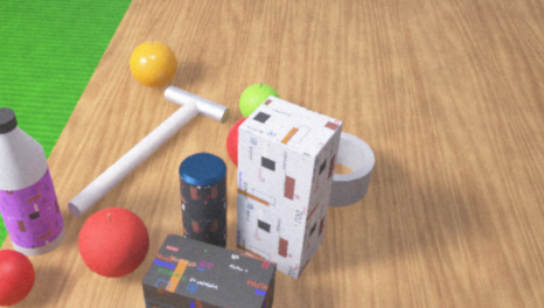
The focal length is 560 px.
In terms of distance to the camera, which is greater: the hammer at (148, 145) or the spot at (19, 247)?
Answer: The more distant is the hammer at (148, 145).
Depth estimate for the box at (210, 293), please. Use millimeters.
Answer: Its depth is about 560mm.
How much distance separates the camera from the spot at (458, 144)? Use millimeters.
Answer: Maybe 877mm.
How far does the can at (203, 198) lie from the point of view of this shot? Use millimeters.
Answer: I'd say 609mm.
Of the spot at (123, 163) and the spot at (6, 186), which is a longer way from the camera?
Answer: I think the spot at (123, 163).
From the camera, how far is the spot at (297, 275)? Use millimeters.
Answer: Approximately 666mm.
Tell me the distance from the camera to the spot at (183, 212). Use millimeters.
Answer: It's roughly 640mm from the lens.
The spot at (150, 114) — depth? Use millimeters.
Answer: That's 890mm.
